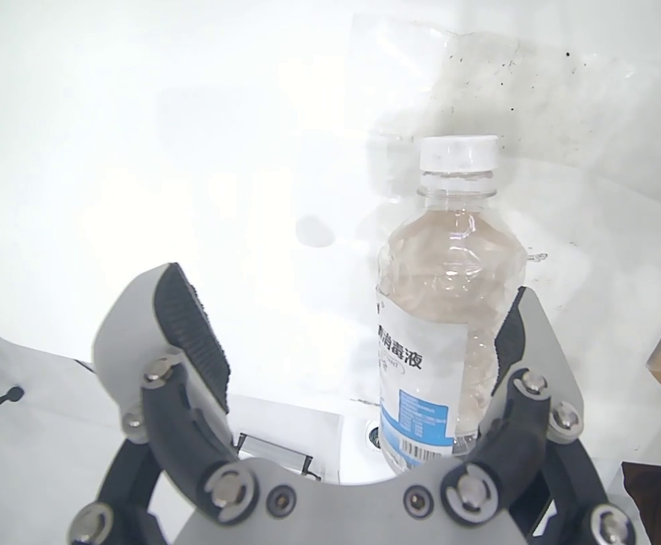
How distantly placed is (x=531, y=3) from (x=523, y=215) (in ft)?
0.297

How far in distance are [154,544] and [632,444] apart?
0.299m

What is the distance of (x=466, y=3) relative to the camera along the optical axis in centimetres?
12.5

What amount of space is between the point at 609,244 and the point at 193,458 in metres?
0.200

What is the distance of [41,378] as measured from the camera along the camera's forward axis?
1.305m

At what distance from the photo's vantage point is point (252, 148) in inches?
6.67

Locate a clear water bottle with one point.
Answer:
(447, 293)

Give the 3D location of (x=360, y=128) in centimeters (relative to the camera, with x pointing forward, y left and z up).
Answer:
(15.5, -1.5, 7.0)

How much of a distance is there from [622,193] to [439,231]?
0.344 ft

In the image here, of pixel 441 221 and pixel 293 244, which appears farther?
pixel 293 244

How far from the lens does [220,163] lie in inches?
6.94

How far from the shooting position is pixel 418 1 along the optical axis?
0.129m

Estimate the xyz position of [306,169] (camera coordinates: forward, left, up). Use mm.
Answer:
(168, 12, 54)

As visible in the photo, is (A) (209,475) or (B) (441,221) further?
(B) (441,221)

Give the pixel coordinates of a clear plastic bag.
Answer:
[494, 83]

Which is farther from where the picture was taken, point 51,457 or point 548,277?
point 51,457

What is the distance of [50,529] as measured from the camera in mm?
1876

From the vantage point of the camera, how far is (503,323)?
11.6cm

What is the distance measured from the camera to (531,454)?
0.064 meters
